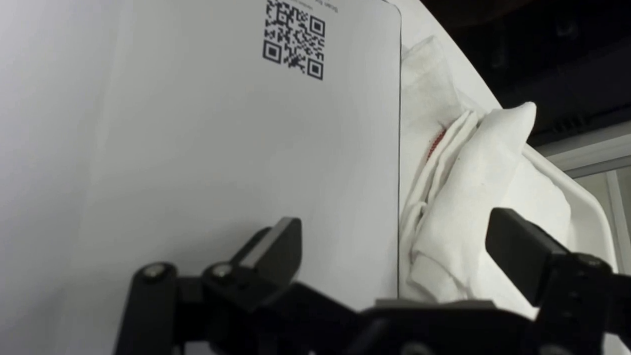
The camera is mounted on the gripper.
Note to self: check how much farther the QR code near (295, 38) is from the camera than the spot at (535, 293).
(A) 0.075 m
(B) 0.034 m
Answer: A
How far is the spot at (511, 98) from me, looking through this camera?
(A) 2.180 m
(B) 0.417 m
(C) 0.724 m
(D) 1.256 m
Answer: D
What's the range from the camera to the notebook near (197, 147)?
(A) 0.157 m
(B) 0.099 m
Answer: A
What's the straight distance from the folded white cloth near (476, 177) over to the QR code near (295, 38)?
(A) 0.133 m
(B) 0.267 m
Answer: A
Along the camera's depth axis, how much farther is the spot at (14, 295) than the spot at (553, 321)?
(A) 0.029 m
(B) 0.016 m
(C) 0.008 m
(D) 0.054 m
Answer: A
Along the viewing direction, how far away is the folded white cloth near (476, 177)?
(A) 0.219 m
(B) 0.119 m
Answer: A
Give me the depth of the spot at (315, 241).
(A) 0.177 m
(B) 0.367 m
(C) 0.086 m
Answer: A
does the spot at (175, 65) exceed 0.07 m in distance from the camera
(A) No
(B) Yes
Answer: B
